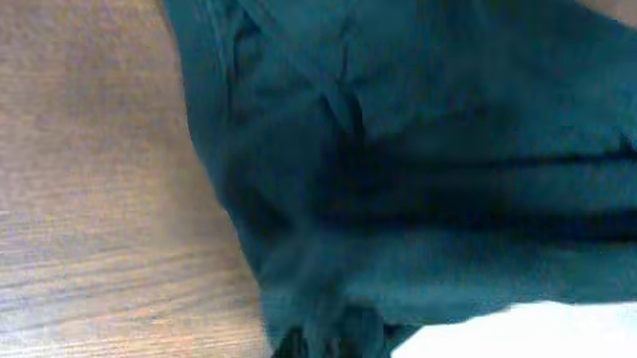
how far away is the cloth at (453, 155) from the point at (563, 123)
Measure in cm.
Somewhere around 7.3 centimeters.

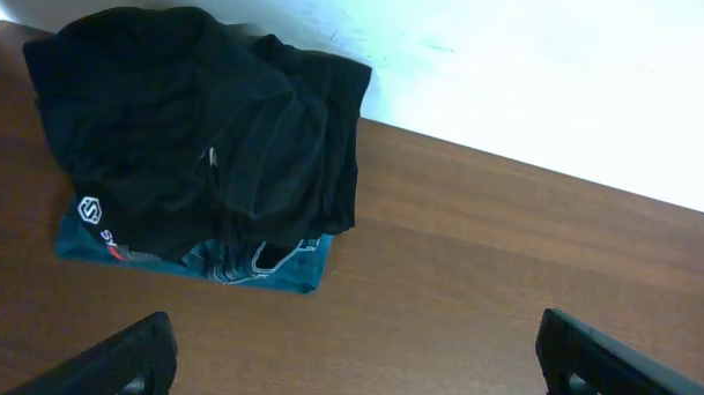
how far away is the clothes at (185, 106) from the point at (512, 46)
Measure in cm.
Somewhere around 31.8 centimeters.

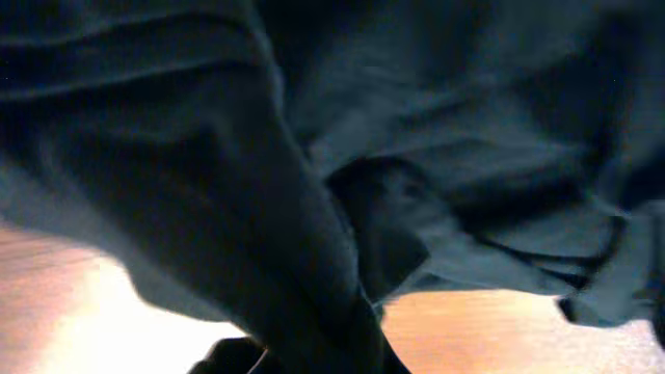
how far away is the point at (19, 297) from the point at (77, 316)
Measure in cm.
Somewhere around 3.5 centimeters.

